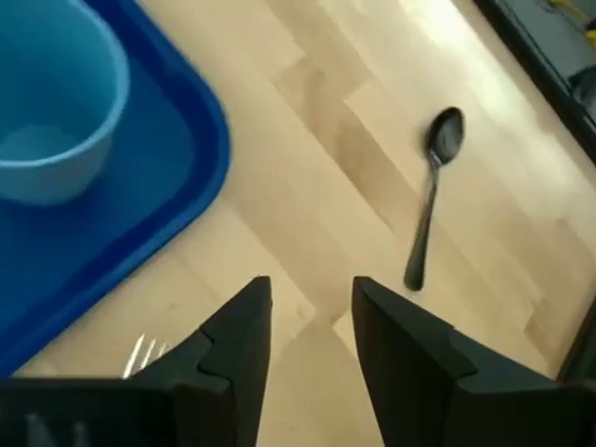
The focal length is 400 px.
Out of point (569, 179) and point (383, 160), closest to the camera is point (383, 160).
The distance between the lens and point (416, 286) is 327 mm.
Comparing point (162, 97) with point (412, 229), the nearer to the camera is point (162, 97).
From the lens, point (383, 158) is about 349 mm away.
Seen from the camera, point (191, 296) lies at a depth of 250 mm.
